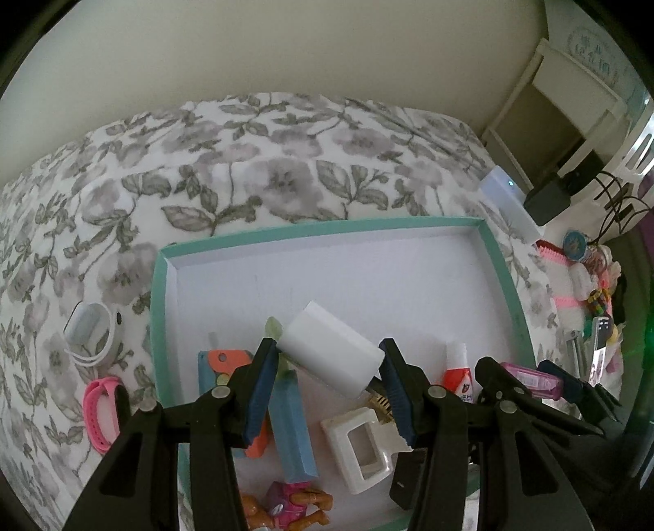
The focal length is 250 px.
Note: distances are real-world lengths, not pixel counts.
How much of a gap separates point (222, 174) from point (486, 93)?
0.52 m

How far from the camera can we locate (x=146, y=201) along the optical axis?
0.20 meters

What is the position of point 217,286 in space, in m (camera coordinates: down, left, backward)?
(0.004, 0.081, -0.175)

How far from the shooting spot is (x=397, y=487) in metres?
0.13

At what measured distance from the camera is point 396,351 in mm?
101

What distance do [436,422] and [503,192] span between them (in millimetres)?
321

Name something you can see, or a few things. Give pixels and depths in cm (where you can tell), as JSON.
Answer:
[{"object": "blue bar", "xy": [292, 425], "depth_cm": 11.3}, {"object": "lighter", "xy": [527, 378], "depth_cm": 13.0}, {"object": "white charger block", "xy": [331, 355], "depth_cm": 9.9}, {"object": "pink wristband", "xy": [102, 409]}, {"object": "teal-rimmed tray", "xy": [327, 227], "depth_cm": 18.2}]

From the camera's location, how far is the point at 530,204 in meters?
0.23

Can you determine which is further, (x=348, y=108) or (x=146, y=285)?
(x=348, y=108)

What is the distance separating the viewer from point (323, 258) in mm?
196

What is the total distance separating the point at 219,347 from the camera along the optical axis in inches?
6.30

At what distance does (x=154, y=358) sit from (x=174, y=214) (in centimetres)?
13.3

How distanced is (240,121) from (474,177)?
0.32m

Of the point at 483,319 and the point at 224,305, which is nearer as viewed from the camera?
the point at 224,305

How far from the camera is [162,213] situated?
19.2 cm

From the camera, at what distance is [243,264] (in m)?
0.18

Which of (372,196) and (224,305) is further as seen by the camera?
(372,196)

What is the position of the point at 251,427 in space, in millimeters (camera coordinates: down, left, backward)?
(46, 24, -67)
